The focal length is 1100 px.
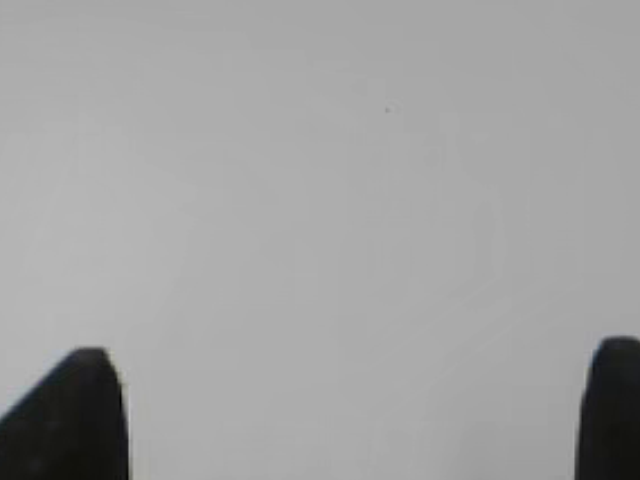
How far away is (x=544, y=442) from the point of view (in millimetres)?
310

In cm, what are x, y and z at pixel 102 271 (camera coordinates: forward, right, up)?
(32.6, -6.3, -0.9)

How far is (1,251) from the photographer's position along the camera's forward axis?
0.33 m

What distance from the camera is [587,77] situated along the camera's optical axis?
34.8cm

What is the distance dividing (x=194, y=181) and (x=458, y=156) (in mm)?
81

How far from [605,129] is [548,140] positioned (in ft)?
0.06

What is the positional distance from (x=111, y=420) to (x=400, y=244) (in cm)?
22.3

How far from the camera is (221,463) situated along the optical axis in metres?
0.31

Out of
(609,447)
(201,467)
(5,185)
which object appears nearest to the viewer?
(609,447)

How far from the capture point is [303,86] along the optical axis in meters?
0.35

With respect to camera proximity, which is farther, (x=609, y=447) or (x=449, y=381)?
(x=449, y=381)

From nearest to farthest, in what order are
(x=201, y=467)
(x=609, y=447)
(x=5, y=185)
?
1. (x=609, y=447)
2. (x=201, y=467)
3. (x=5, y=185)

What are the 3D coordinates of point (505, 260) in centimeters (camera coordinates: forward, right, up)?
(32.8, 5.5, -0.6)

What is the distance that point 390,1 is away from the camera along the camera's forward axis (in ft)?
1.17

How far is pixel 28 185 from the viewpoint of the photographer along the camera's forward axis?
1.099 ft

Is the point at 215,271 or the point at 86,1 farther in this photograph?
the point at 86,1

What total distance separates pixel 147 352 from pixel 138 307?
1.4 cm

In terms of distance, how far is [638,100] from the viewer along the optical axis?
0.35 meters

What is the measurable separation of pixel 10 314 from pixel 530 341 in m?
0.15

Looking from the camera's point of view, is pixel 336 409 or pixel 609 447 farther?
pixel 336 409

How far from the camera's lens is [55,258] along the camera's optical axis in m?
0.33

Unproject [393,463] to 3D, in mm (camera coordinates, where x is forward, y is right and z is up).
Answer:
(308, 20, -62)
